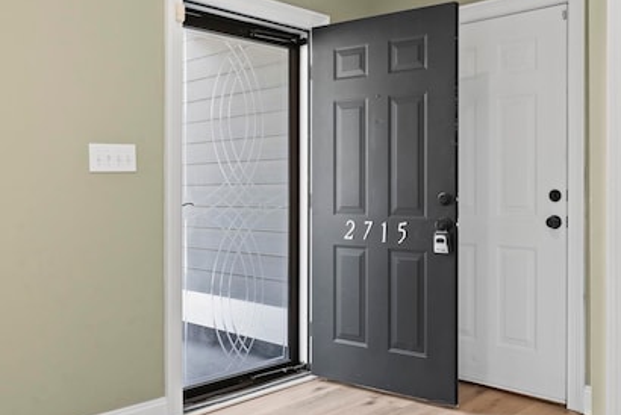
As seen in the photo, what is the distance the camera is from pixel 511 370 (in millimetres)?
3521

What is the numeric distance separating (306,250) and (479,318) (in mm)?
1074

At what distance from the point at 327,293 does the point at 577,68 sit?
1.80 metres

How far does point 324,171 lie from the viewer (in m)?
3.71

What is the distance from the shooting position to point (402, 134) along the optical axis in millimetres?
3393

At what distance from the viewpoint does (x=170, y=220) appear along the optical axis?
311 cm

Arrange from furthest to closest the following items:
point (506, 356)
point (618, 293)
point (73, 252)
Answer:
1. point (506, 356)
2. point (73, 252)
3. point (618, 293)

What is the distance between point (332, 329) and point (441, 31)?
173cm

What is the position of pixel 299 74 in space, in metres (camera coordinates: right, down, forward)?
(-0.07, -0.80, 3.89)

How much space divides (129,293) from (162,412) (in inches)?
23.4

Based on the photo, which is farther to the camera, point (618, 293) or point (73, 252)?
point (73, 252)

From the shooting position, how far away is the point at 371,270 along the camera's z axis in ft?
11.6

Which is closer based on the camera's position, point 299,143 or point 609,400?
point 609,400

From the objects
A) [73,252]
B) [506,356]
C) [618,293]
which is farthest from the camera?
[506,356]

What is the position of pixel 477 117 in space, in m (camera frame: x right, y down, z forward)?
(0.95, -0.51, 3.60)

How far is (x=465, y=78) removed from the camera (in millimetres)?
3639

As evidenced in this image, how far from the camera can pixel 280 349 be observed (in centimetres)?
390

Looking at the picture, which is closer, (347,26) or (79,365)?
(79,365)

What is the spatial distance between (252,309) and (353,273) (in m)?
0.64

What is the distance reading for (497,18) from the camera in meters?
3.50

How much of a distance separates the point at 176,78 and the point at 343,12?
4.40 feet

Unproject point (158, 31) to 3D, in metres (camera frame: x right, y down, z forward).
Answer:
(-0.72, -0.83, 3.06)

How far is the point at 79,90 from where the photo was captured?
2806mm
